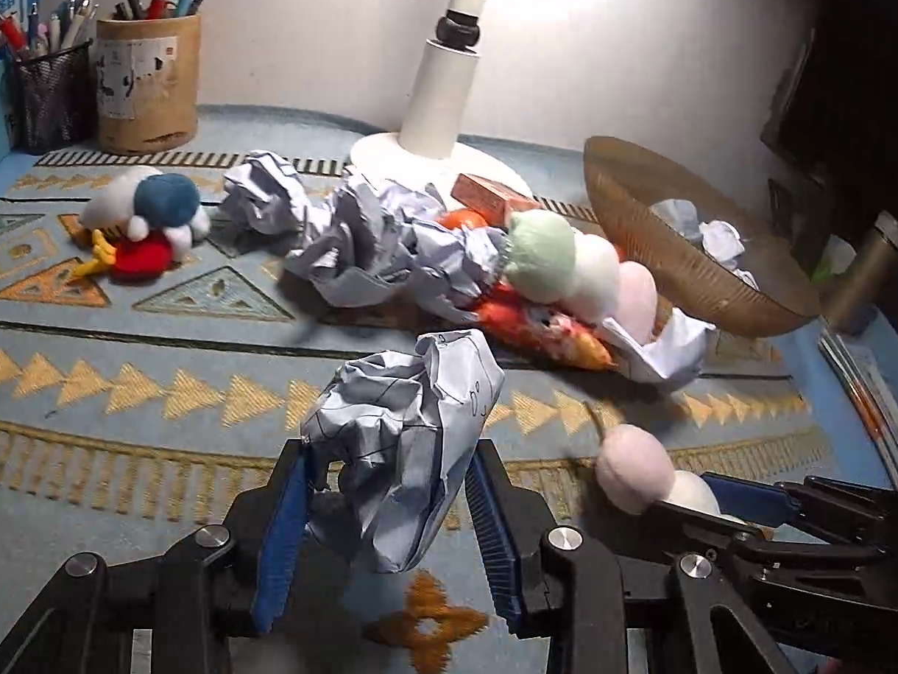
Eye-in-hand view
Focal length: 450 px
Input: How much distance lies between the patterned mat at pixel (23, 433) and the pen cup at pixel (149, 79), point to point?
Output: About 28.1 centimeters.
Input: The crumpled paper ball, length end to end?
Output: About 6.1 centimeters.
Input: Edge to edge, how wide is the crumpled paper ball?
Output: About 3.9 centimeters.
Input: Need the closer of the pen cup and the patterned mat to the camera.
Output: The patterned mat.
